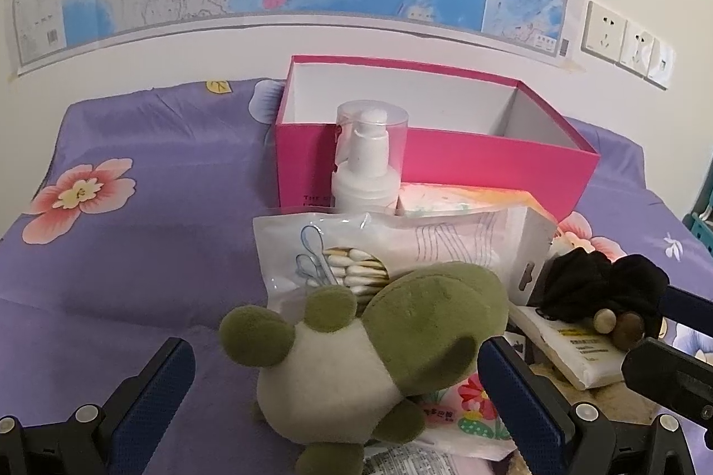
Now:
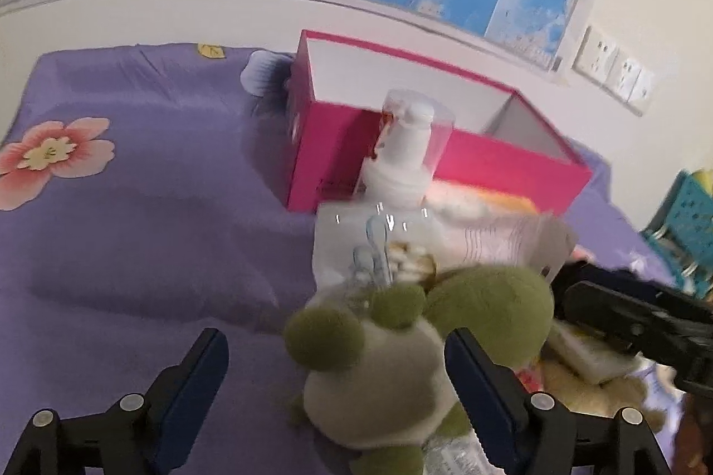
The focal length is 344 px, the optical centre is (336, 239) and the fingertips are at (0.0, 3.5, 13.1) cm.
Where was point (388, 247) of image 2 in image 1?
[327, 253]
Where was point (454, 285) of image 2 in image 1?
[392, 287]
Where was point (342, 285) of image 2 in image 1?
[296, 292]
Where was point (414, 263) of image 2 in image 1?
[360, 267]
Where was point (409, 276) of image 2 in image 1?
[357, 279]
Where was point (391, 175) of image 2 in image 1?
[355, 185]
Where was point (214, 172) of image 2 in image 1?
[219, 199]
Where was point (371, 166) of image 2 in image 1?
[335, 178]
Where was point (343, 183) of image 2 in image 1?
[325, 198]
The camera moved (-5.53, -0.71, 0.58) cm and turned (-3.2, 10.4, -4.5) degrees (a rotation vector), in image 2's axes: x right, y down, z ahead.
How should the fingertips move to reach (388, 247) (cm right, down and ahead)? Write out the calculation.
Same point in image 1: (327, 253)
Lens distortion: small
Corrected for the turn = (327, 253) rotated by (3.2, -10.4, 4.5) degrees = (263, 231)
Disparity in x = 263 - 388 = -125 px
Pixels from centre = 263 - 336 = -73 px
Depth = (focal length * move right - pixels from centre * move ahead) / disparity = (344 * (-5.53) - (-73) * 0.58) / (-125) = (-1902.32 - (-42.34)) / (-125) = -1859.98 / (-125) = 14.9 cm
Right of the camera = (x - centre x) * depth / focal length = (388 - 336) * 14.9 / 344 = 2.3 cm
Down from the camera = (y - centre y) * depth / focal length = (247 - 239) * 14.9 / 344 = 0.3 cm
From the fingertips = (right, down, depth) - fingertips = (2.3, 0.3, 14.9) - (0.0, 3.5, 13.1) = (2.3, -3.2, 1.8) cm
Between the fingers? no
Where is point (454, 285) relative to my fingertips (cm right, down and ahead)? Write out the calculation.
Same point in image 1: (392, 287)
Lens distortion: small
Corrected for the turn = (392, 287) rotated by (3.2, -10.4, 4.5) degrees = (326, 269)
Disparity in x = 326 - 454 = -128 px
Pixels from centre = 326 - 336 = -10 px
Depth = (focal length * move right - pixels from centre * move ahead) / disparity = (344 * (-5.53) - (-10) * 0.58) / (-128) = (-1902.32 - (-5.8)) / (-128) = -1896.52 / (-128) = 14.8 cm
Right of the camera ~ 5.3 cm
Down from the camera ~ 2.1 cm
From the fingertips = (right, down, depth) - fingertips = (5.3, 2.1, 14.8) - (0.0, 3.5, 13.1) = (5.3, -1.4, 1.7) cm
Between the fingers? no
